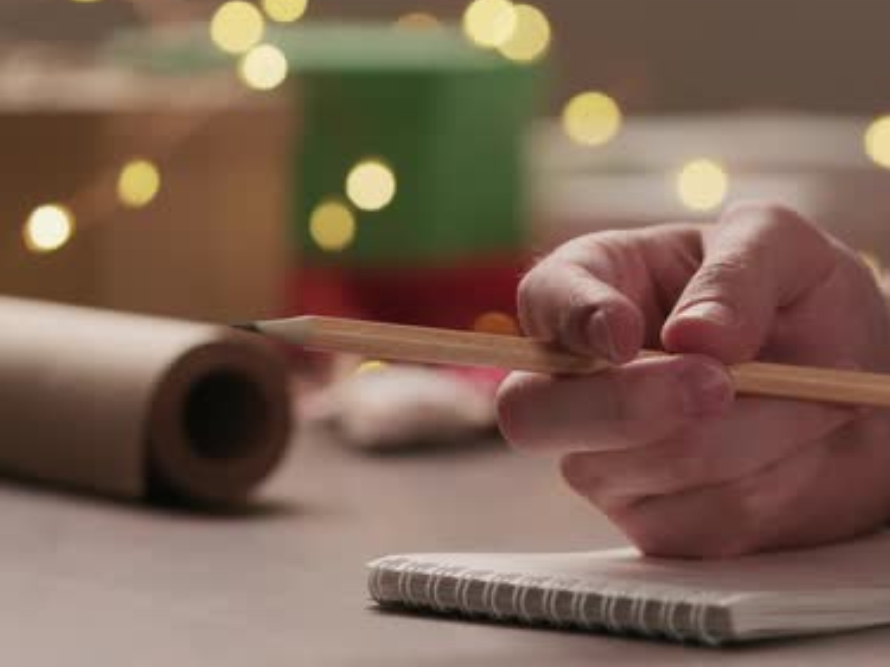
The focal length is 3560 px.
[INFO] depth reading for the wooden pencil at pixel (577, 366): 33 inches
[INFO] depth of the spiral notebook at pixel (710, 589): 32 inches
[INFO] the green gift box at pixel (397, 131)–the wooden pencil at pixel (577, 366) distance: 22 inches
